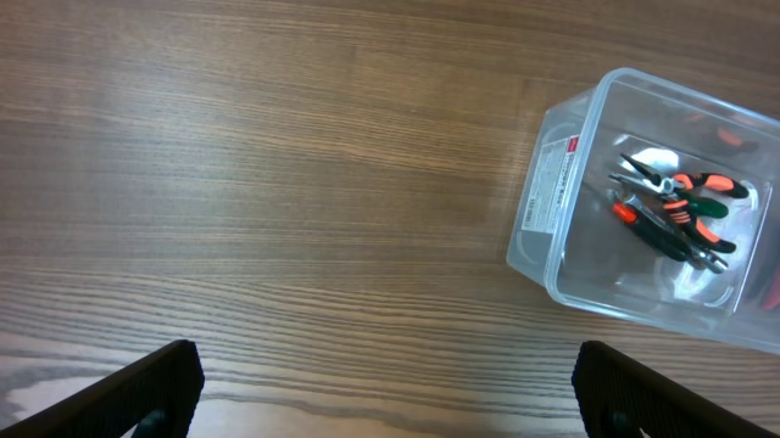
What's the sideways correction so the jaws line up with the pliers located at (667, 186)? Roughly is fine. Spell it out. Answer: right by twenty-eight centimetres
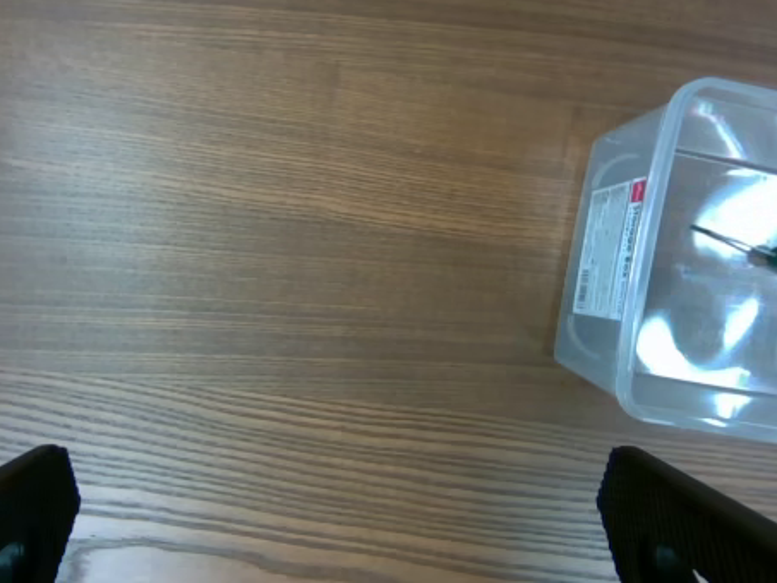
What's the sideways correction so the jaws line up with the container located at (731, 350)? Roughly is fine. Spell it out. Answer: right by twenty-eight centimetres
